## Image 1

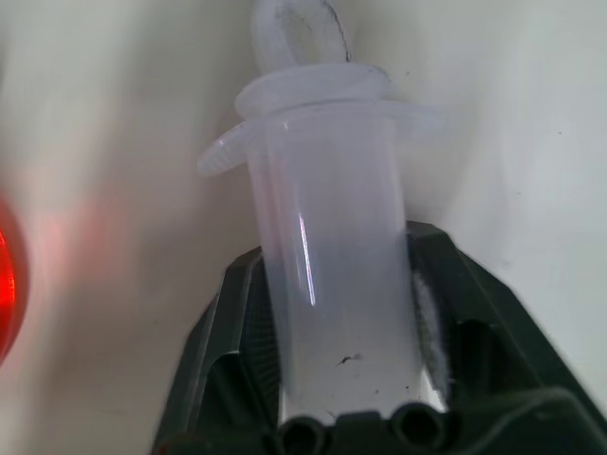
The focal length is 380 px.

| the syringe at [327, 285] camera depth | 3.1 inches |
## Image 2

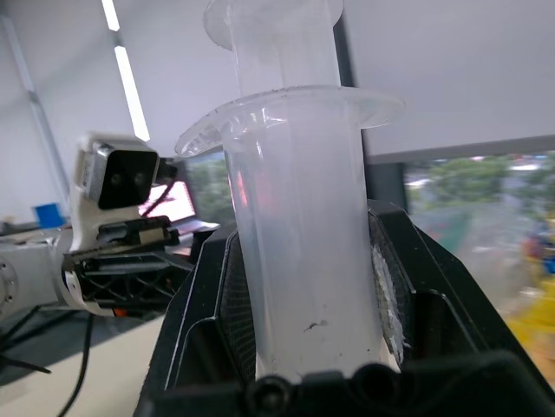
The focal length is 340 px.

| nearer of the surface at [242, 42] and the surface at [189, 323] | the surface at [189, 323] |
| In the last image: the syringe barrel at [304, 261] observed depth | 3.0 inches |
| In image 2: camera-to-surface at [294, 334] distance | 3.2 inches |
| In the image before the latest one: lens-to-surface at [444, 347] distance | 2.7 inches |
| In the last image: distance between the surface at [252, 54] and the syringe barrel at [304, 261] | 2.0 inches |
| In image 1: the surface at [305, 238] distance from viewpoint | 3.0 inches |
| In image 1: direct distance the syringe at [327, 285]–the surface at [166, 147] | 2.4 inches |
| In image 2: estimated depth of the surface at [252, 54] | 3.3 inches |
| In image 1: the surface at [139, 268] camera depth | 4.0 inches |
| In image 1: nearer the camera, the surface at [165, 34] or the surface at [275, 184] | the surface at [275, 184] |
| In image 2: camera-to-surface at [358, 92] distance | 2.9 inches |
